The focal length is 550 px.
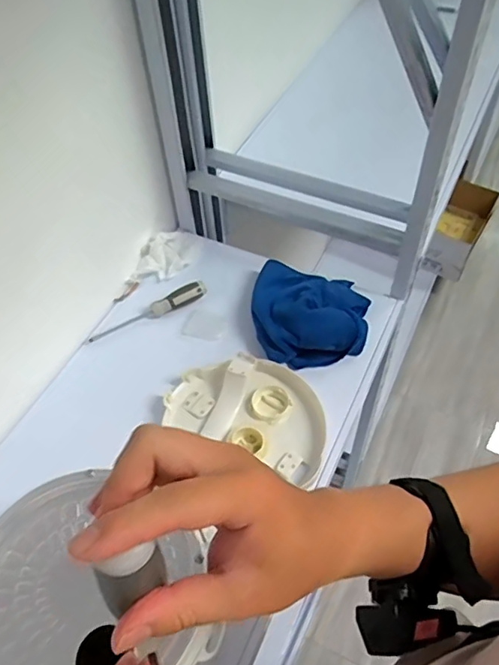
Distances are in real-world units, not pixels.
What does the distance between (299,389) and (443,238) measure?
4.692 feet

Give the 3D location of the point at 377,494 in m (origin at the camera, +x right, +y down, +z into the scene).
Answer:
(0.083, 0.105, 0.344)

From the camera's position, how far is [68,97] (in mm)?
748

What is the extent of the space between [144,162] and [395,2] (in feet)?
1.372

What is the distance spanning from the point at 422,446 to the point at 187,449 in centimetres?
160.4

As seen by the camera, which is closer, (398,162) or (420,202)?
(420,202)

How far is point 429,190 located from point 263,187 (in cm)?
28.0

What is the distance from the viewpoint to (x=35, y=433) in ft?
2.465

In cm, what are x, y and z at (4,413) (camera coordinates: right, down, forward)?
(-33.1, 11.2, 75.4)

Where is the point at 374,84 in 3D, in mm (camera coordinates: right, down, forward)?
(164, -324, 728)

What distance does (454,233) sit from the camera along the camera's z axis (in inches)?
85.71

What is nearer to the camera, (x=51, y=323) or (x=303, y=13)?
(x=303, y=13)

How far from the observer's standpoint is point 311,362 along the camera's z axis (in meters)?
0.771

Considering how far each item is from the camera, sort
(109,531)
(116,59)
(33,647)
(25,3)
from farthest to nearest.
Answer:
(116,59) → (25,3) → (33,647) → (109,531)

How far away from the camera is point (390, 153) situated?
832 millimetres

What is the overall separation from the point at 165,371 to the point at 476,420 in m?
1.373

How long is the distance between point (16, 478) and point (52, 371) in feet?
0.516

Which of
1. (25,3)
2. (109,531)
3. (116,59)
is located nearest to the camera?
(109,531)

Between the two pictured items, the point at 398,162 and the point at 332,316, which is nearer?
the point at 332,316

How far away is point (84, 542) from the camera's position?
0.215 m

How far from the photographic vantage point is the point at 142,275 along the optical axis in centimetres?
90.1

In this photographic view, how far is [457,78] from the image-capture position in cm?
58.8

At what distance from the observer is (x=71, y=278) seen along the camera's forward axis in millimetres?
828
